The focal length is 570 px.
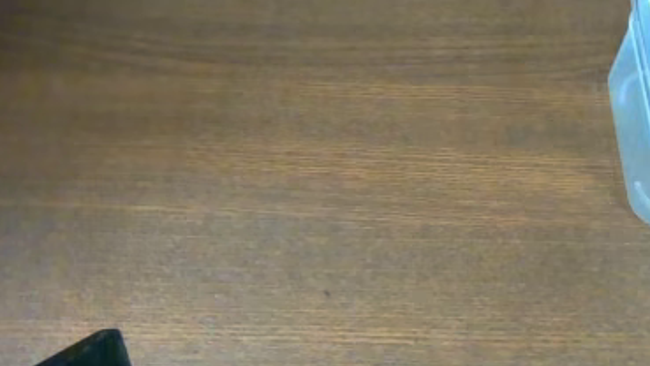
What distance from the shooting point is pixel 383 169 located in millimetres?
361

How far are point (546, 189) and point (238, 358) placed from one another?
207 mm

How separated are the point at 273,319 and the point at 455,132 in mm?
159

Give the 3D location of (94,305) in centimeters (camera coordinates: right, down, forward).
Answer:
(-13.5, 7.3, 37.0)

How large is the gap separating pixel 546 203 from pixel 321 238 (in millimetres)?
139

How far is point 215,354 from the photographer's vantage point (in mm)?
345

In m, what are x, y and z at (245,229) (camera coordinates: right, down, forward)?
(-0.047, 0.028, 0.366)

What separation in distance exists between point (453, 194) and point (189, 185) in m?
0.169

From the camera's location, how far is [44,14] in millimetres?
457

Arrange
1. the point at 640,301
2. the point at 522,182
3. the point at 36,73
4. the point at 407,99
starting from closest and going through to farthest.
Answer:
1. the point at 640,301
2. the point at 522,182
3. the point at 407,99
4. the point at 36,73

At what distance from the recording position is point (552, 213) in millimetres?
330

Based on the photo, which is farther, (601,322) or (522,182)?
(522,182)

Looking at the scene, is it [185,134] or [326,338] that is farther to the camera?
[185,134]

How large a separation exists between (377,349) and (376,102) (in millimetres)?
156

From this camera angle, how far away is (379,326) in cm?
33.0

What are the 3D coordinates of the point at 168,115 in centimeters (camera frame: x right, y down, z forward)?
(-10.4, -4.6, 40.6)

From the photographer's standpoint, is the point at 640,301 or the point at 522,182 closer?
the point at 640,301

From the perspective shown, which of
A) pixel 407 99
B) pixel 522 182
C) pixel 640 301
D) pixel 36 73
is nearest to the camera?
pixel 640 301

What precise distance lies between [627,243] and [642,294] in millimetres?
30

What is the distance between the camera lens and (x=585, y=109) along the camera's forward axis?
34.7 centimetres

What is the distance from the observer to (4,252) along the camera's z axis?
39.4 centimetres

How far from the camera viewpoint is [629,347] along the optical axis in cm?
29.8

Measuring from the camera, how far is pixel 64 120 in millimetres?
420
